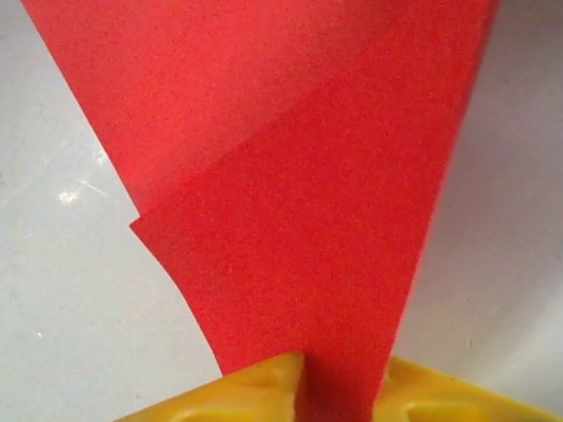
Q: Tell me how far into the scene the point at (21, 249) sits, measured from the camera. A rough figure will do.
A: around 13 centimeters
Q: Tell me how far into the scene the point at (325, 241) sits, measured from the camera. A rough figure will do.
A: around 9 centimeters
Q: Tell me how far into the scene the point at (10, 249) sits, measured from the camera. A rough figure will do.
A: around 13 centimeters
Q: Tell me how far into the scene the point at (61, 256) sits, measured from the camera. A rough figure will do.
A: around 13 centimeters
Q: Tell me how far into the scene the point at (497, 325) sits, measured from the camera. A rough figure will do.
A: around 10 centimeters
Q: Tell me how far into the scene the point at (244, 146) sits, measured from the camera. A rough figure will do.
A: around 10 centimeters
